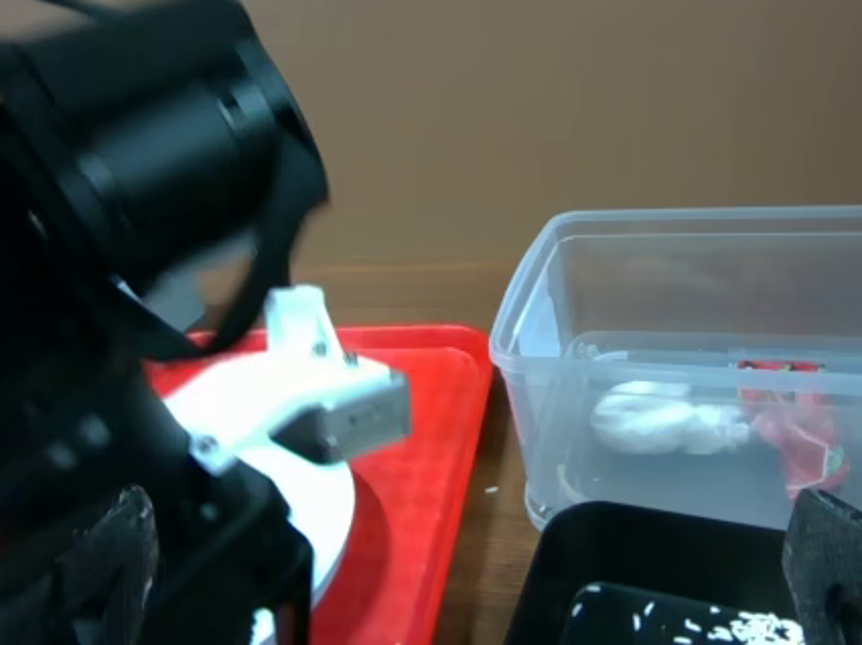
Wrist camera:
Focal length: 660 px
Aligning the TCP with the red tray at column 380, row 607 requires a shift to the left.
In the wrist view, the vertical jog that puts the tool tip in line with the red tray at column 380, row 607 is 190 mm down.
Depth-wise, along the approach, the red tray at column 380, row 607 lies in front of the fingers by 137 mm.
